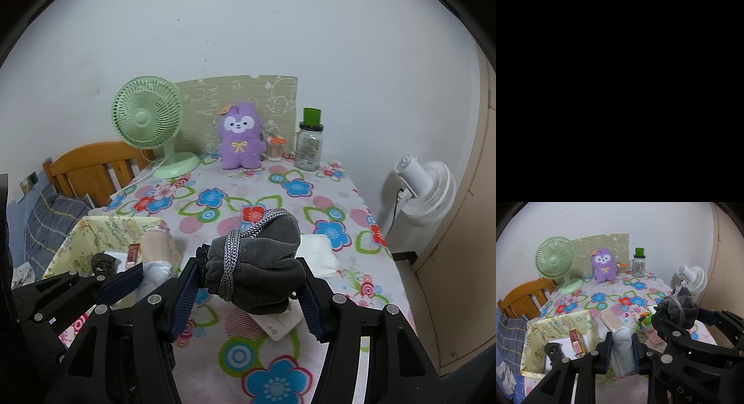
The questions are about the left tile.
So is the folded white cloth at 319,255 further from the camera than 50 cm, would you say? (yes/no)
no
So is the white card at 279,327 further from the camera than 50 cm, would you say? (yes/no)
no
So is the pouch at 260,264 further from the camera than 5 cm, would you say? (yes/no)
yes
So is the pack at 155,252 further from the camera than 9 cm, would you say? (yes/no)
yes
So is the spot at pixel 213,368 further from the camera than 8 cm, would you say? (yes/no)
yes
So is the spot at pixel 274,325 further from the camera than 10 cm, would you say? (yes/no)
yes
